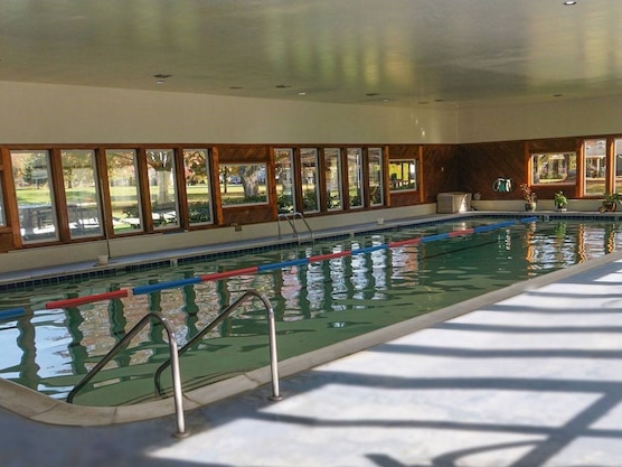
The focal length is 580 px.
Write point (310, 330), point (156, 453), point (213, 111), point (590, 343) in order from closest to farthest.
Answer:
1. point (156, 453)
2. point (590, 343)
3. point (310, 330)
4. point (213, 111)

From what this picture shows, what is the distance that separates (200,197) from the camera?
12265 millimetres

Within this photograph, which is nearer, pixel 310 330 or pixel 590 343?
pixel 590 343

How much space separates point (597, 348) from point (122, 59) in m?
6.74

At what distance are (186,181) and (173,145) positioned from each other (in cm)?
84

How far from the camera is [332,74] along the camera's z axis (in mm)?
9893

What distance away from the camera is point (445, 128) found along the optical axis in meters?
18.1

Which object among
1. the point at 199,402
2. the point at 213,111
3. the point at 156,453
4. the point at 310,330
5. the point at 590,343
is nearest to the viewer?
the point at 156,453

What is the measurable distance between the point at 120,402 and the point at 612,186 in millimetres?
15627

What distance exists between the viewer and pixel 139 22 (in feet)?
19.3

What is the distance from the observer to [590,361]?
383 cm

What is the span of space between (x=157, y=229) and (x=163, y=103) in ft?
8.16

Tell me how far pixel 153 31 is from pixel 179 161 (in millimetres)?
5513

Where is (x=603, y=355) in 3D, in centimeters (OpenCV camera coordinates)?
(195, 81, 393)

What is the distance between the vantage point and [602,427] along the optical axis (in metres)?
2.89

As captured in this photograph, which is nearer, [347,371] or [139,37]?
[347,371]

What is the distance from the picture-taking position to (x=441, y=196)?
17.5 metres

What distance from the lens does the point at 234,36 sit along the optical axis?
22.1 ft

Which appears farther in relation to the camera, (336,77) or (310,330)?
(336,77)

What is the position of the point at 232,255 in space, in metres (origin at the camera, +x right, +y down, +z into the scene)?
(-1.55, 0.44, 11.28)

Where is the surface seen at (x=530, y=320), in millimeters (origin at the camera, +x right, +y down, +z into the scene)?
(1804, 717, 4812)

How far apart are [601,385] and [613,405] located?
291 millimetres

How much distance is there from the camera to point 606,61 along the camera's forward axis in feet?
32.2
